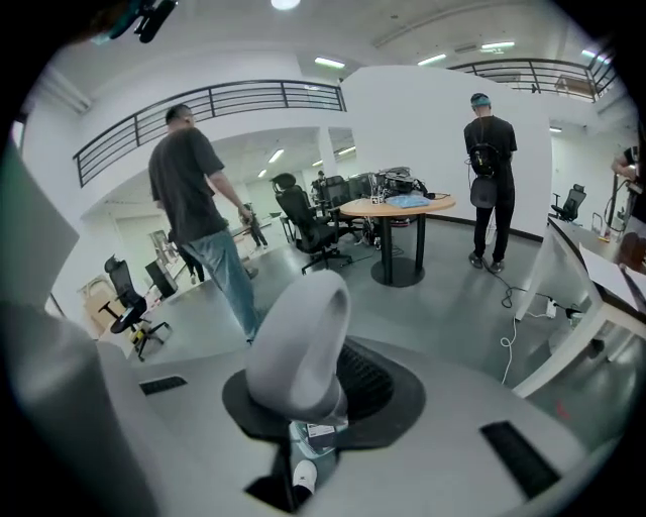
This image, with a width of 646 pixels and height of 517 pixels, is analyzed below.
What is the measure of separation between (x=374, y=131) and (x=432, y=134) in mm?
1278

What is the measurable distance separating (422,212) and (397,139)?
2742 millimetres

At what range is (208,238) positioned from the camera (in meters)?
0.76

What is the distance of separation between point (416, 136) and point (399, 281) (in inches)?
107.48

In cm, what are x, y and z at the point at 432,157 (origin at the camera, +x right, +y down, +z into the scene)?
(188.6, -185.9, 207.2)

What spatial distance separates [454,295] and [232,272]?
1738mm

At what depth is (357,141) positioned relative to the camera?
3098 mm

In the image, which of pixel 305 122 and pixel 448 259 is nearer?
pixel 448 259

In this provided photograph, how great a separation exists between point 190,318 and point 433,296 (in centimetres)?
286.6

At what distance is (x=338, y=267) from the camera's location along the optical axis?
1.92m

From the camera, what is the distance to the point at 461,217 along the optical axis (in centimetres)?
214.0

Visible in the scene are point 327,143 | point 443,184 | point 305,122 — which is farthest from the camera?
point 327,143

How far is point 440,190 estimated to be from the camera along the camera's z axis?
2.25 metres

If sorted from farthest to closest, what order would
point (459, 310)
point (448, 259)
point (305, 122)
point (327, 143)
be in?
point (327, 143) > point (305, 122) > point (448, 259) > point (459, 310)

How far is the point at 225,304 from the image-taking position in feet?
5.75

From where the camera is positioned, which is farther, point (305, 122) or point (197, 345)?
point (305, 122)

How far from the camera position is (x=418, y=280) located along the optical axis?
1.36 m

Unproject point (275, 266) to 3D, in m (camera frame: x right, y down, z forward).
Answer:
(-0.842, 0.080, 2.412)

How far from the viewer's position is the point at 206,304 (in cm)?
183.3

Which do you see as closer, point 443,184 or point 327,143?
point 443,184

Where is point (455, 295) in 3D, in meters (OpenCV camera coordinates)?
(1.120, 0.296, 1.072)

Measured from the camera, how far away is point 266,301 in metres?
1.63

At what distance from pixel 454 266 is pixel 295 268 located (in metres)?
2.03
